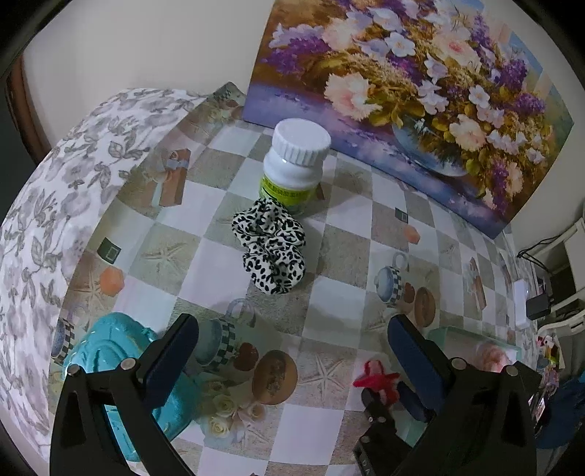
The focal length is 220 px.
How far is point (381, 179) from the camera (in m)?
0.326
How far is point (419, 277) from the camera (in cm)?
26.0
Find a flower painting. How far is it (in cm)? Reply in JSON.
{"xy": [429, 91], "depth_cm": 21.7}
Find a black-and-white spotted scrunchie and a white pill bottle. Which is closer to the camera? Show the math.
Black-and-white spotted scrunchie: pixel (273, 237), depth ≈ 21.3 cm
White pill bottle: pixel (293, 162), depth ≈ 17.7 cm
Depths: 17.7 < 21.3
Answer: white pill bottle
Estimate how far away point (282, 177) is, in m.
0.192
